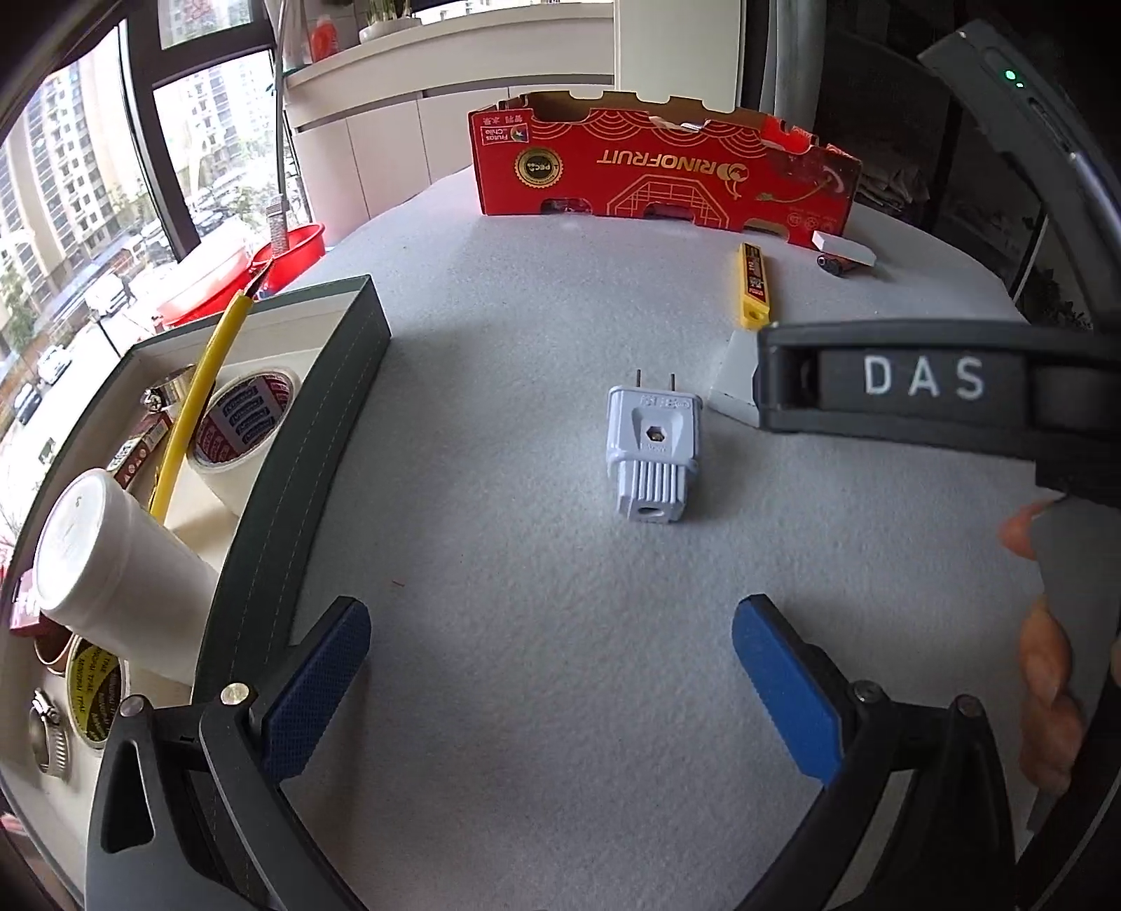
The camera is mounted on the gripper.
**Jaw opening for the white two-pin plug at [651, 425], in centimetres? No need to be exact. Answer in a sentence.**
To grasp the white two-pin plug at [651, 425], the gripper must open about 3 centimetres.

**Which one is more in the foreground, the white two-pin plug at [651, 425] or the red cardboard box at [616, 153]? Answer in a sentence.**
In this photo, of the white two-pin plug at [651, 425] and the red cardboard box at [616, 153], the one closer to the camera is the white two-pin plug.

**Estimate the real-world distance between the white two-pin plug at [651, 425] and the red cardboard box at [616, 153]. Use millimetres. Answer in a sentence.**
The white two-pin plug at [651, 425] and the red cardboard box at [616, 153] sit about 233 millimetres from each other.

